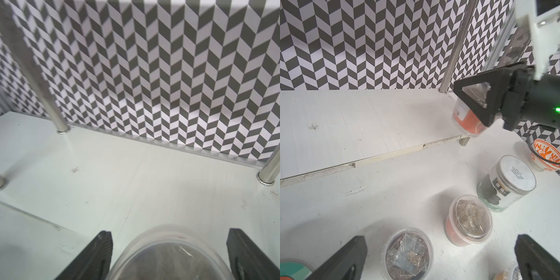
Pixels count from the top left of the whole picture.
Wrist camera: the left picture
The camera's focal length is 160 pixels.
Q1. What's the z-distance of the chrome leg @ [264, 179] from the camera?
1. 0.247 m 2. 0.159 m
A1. 1

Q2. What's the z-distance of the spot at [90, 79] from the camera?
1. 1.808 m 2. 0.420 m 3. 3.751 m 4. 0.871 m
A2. 2

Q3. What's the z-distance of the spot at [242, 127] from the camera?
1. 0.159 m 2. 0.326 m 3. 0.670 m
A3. 2

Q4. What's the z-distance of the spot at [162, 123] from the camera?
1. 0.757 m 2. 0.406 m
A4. 2

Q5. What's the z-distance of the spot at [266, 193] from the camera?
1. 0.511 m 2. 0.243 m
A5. 2

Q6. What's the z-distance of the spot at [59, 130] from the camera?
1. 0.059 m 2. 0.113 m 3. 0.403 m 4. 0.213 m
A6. 3

